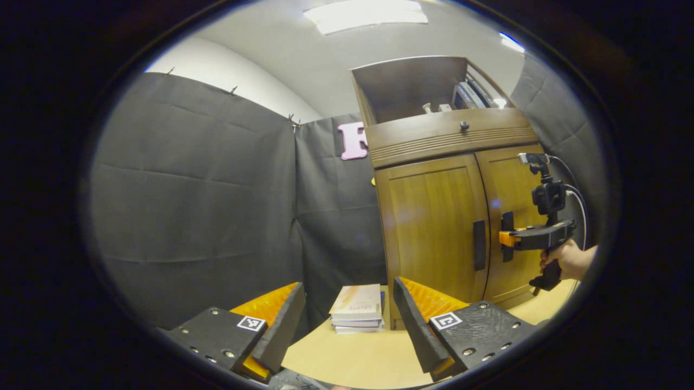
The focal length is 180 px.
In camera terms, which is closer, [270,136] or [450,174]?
[450,174]

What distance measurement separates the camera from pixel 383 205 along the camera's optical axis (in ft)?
1.297

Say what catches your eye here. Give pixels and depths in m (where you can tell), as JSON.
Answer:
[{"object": "small knob", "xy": [464, 125], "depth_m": 0.324}, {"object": "tan tabletop", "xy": [352, 357]}]

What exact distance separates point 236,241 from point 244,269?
15.9 centimetres

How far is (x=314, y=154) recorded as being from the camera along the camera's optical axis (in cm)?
111.4

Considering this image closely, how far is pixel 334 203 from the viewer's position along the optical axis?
100.9 centimetres

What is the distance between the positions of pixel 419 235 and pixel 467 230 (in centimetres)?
11.8

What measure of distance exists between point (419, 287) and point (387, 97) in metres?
0.866

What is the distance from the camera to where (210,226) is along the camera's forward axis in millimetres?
600

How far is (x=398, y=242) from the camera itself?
14.85 inches

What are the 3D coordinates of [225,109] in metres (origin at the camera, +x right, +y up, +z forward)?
(-0.769, 0.637, 0.757)

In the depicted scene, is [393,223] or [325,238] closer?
[393,223]

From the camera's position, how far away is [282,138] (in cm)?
112.2

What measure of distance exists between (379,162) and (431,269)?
0.322m

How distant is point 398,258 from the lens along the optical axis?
373 mm

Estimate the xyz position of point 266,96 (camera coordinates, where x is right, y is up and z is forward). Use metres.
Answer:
(-0.709, 1.018, 1.163)

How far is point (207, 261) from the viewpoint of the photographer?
1.768 feet

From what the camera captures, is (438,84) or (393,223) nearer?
(393,223)
